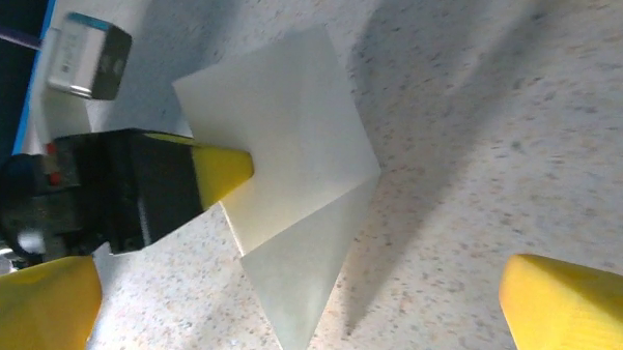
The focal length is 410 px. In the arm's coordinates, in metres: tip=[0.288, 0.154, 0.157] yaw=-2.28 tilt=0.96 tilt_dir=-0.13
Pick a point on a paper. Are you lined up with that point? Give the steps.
Paper: at (291, 123)
Spot straight below the gripper: (477, 260)
Gap right in the picture ~ -0.082 m
Gap up in the picture ~ 0.077 m
Picture right, in the arm's axes = (cos(yaw), sin(yaw)) = (cos(-2.28), sin(-2.28)) = (-0.651, -0.759)
Picture up, in the arm's axes = (-sin(yaw), cos(yaw)) = (0.759, -0.651)
Move = gap right * picture right + gap up * picture up = -0.082 * (-0.651, -0.759) + 0.077 * (0.759, -0.651) = (0.112, 0.012) m
Goal = tip + move = (0.288, 0.154) + (0.112, 0.012) = (0.400, 0.166) m
Length of the move = sqrt(0.112**2 + 0.012**2) = 0.113 m
Lined up (within 0.02 m)? 0.113 >= 0.02, so no
